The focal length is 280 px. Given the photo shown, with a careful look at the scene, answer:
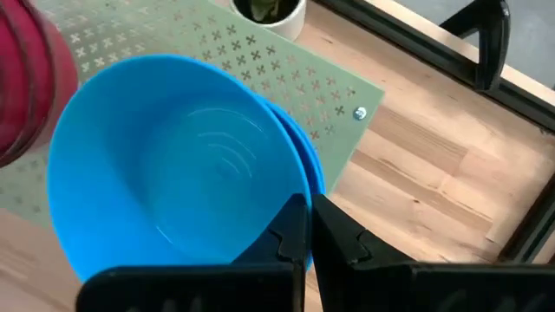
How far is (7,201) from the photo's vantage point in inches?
8.73

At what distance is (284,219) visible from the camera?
80 mm

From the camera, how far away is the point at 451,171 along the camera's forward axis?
0.338 metres

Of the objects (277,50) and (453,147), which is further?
(453,147)

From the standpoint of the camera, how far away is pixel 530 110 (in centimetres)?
31.8

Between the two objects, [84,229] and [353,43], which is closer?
[84,229]

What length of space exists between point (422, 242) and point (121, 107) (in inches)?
13.96

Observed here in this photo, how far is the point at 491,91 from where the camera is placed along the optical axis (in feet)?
1.038

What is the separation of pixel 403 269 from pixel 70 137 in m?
0.145

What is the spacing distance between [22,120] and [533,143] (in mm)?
475

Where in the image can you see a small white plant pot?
[270,13]

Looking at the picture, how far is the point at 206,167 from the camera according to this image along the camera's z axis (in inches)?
6.02

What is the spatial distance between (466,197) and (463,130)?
8.1 cm

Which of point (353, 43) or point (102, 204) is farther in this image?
point (353, 43)

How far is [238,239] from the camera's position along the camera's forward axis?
15.4 cm

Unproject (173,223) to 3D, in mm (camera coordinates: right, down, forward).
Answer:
(-62, 37, 157)

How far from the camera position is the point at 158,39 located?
0.677ft

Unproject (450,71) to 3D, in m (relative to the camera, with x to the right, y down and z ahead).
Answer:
(0.192, -0.099, 0.321)
